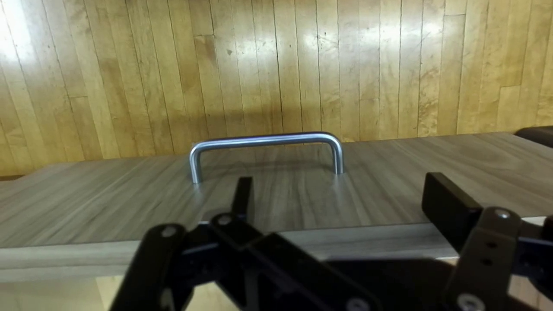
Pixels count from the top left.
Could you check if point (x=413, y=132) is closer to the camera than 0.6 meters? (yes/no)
no
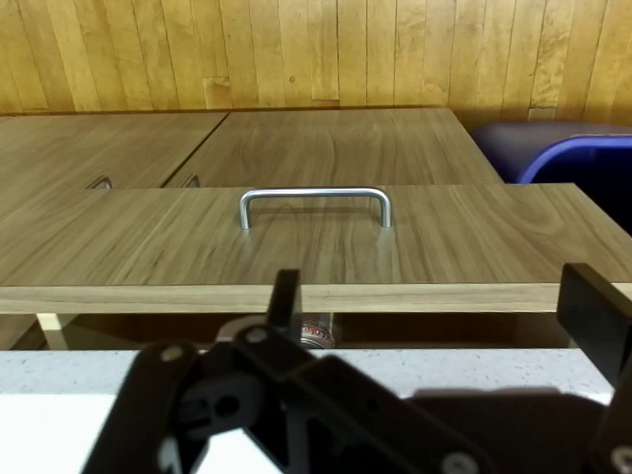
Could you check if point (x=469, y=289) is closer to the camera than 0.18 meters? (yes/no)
no
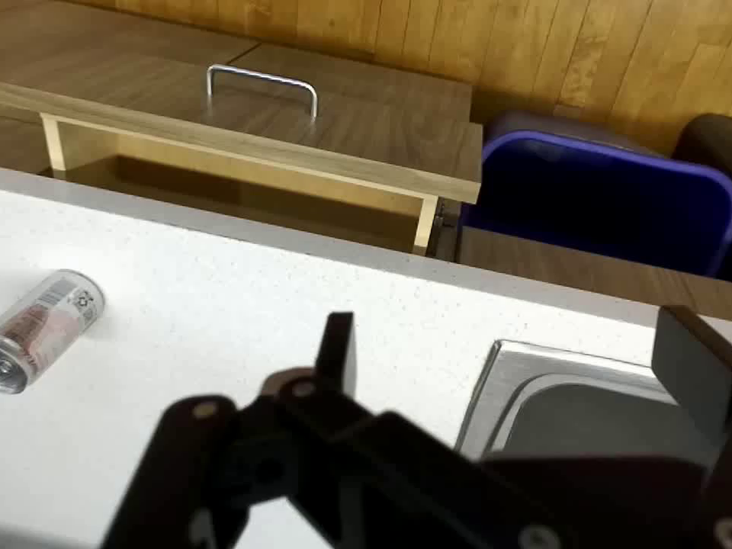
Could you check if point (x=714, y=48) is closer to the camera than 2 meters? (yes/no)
yes
